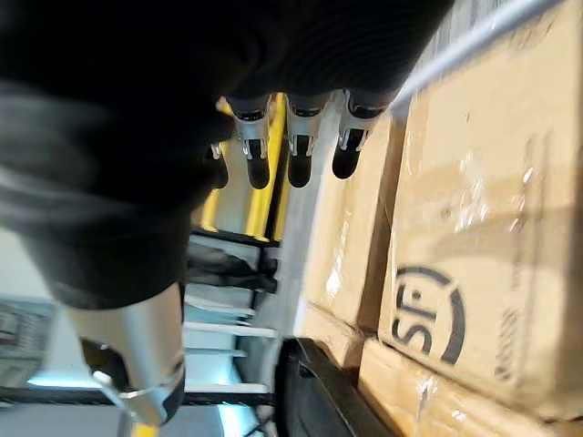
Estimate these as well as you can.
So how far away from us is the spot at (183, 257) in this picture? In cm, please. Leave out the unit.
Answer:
8.5
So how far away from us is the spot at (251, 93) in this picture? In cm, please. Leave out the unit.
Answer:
7.1
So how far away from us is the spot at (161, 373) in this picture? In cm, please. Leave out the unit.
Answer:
9.5
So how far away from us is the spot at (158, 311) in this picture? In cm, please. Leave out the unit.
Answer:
7.8
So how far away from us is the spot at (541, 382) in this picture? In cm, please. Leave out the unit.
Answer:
16.2
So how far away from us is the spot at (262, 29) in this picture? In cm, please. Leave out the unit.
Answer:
4.2
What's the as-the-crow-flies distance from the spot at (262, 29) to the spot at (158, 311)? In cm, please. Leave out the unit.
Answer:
7.3
